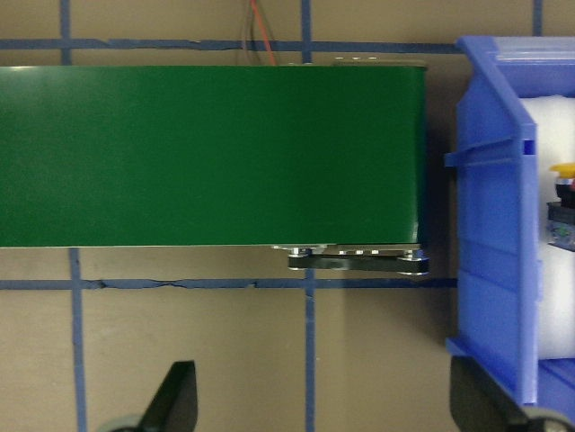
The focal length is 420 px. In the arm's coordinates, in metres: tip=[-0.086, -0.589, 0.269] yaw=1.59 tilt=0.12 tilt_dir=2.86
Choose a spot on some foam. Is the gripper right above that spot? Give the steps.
Foam: at (552, 112)
Spot straight below the gripper: (293, 272)
Error right in the picture ≈ 0.250 m
Error up in the picture ≈ 0.150 m
Picture right, in the arm's axes = (cos(yaw), sin(yaw)) = (cos(1.59), sin(1.59)) = (-0.019, 1.000)
Picture up, in the arm's axes = (-sin(yaw), cos(yaw)) = (-1.000, -0.019)
Move = error right · picture right + error up · picture up = 0.250 · (-0.019, 1.000) + 0.150 · (-1.000, -0.019) = (-0.155, 0.247) m
Goal = tip + move = (-0.086, -0.589) + (-0.155, 0.247) = (-0.241, -0.342) m
Distance to move = √((-0.155)² + 0.247²) = 0.292 m
Lined up (within 0.02 m)? 0.292 ≥ 0.02, so no
